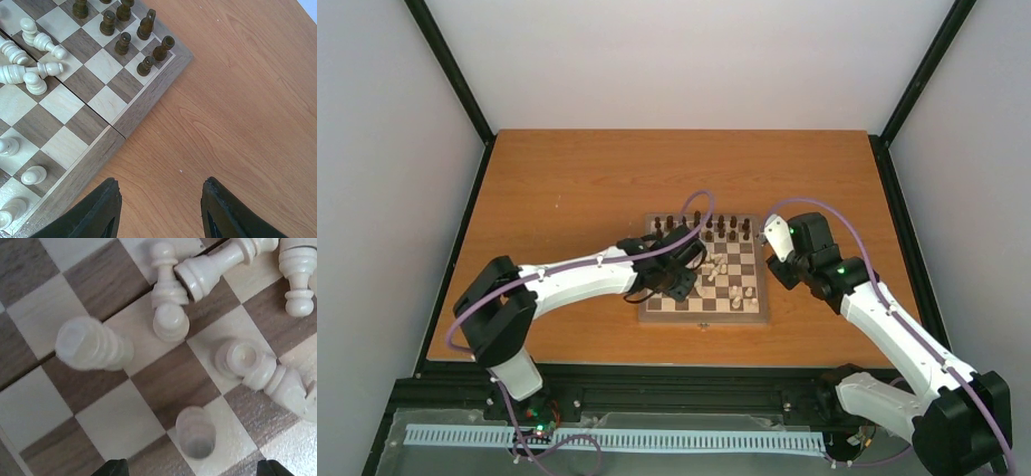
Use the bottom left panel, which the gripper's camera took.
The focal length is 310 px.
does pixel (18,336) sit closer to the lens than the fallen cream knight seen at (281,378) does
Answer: No.
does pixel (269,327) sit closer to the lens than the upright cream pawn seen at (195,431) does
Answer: No.
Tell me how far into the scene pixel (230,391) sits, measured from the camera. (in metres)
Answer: 0.138 m.
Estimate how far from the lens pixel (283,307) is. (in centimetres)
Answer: 13.7 cm.
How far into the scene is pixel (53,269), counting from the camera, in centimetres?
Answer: 14.8 cm.
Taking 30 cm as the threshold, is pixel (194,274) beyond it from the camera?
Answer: No.
